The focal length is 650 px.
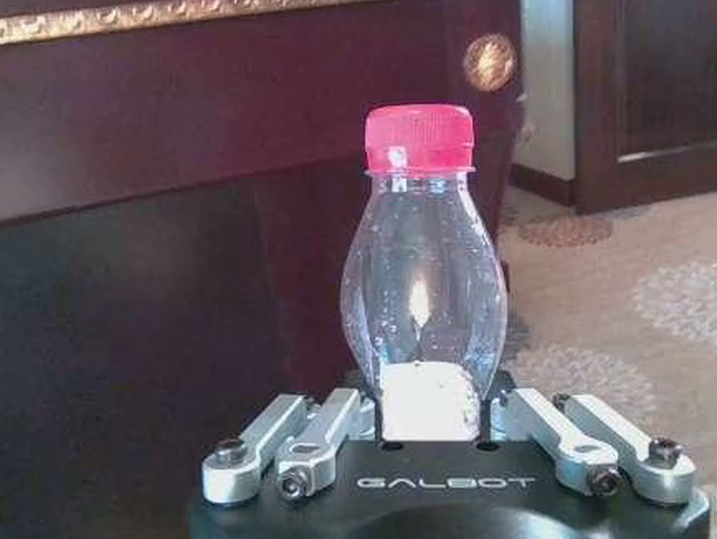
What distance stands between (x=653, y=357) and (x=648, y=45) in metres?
1.089

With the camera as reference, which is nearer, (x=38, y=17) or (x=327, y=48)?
(x=38, y=17)

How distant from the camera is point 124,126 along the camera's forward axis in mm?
429

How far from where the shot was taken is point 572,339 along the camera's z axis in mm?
1420

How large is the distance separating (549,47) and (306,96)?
181.2cm

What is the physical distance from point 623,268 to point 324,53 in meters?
1.454

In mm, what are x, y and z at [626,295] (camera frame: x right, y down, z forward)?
(663, 63, 1567)

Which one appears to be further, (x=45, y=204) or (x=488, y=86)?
(x=488, y=86)

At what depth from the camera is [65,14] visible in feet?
1.282

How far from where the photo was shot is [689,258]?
5.583ft

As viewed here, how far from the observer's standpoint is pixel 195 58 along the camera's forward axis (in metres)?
0.426

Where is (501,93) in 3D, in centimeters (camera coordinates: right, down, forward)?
(11.5, -14.2, 51.0)

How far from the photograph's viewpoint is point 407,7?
0.462m

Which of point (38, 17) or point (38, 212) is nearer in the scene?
point (38, 17)

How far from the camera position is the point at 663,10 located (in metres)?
1.870

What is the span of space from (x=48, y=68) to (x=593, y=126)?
1870mm

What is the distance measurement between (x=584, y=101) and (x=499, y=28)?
5.279 feet

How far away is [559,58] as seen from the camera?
6.558ft

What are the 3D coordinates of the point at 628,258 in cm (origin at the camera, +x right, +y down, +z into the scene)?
(74.6, -3.0, 174.7)

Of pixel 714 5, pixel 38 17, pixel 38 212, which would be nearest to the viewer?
pixel 38 17

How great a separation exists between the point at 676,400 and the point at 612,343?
0.722 ft

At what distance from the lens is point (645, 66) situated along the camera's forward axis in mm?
1934

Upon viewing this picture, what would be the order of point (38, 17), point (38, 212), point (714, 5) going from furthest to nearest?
point (714, 5)
point (38, 212)
point (38, 17)
